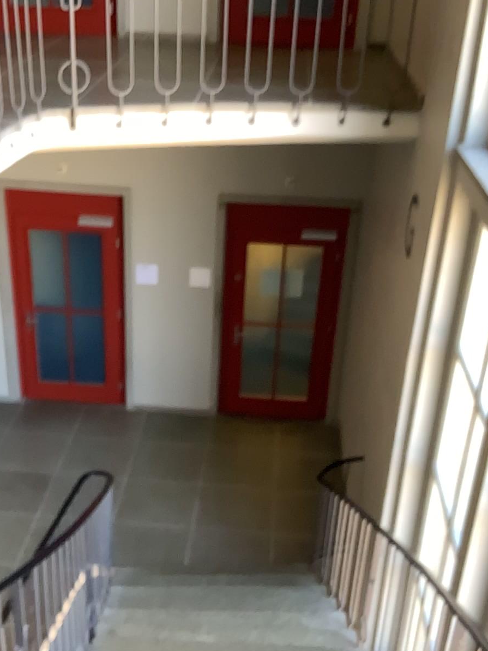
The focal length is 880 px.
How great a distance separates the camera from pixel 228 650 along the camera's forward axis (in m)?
4.79

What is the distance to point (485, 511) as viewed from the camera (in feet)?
12.8

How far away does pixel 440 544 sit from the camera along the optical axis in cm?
463

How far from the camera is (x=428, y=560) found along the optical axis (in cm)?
462

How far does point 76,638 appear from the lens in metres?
4.61
